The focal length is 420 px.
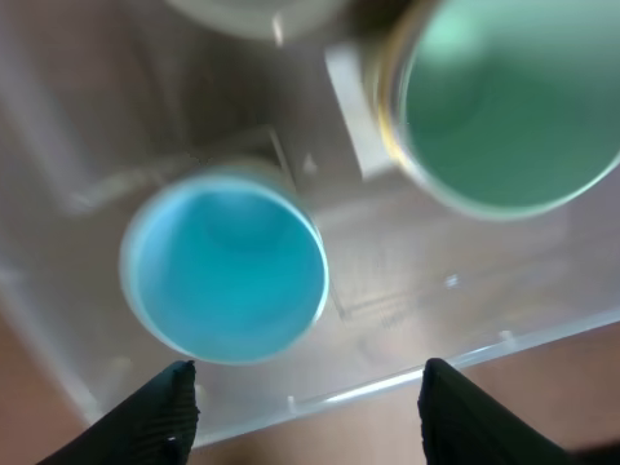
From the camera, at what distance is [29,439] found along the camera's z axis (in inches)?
12.75

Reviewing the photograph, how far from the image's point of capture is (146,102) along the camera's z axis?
0.783 feet

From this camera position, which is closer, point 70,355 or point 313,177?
point 313,177

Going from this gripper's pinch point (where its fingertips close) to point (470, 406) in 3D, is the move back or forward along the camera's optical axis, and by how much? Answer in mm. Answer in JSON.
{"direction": "back", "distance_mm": 24}

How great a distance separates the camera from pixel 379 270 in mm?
285

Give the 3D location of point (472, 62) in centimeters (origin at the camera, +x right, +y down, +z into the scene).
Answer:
(7.7, -8.0, 20.0)

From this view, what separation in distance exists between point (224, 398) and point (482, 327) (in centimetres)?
20.0

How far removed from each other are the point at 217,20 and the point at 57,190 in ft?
0.466

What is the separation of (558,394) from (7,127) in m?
0.429

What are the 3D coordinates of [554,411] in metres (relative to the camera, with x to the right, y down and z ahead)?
(0.196, 0.144, 0.339)

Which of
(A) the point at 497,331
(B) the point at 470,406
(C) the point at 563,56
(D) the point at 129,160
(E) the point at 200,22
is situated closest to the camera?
(B) the point at 470,406

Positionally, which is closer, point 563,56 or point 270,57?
point 563,56

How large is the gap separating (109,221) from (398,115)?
203 millimetres

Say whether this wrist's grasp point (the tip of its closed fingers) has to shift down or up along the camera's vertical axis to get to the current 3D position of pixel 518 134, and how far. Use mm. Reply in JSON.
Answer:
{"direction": "up", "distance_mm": 74}

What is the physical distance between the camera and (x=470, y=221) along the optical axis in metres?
0.276

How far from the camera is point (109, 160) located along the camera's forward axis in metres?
0.250

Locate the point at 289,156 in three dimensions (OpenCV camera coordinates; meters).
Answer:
(-0.012, -0.046, 0.254)

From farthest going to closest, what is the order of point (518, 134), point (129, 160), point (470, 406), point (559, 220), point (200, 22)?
point (559, 220) → point (129, 160) → point (200, 22) → point (518, 134) → point (470, 406)

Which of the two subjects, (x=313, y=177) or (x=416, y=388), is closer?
(x=416, y=388)

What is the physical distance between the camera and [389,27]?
23.1cm

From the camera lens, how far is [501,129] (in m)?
0.182

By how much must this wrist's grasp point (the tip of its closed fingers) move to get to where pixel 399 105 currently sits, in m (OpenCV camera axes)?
(0.033, -0.075, 0.042)

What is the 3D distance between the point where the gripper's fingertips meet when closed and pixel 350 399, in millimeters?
251

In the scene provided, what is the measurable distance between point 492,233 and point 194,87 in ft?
0.684

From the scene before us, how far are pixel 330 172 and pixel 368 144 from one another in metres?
0.029

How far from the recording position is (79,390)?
0.309 m

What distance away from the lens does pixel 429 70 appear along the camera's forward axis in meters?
0.207
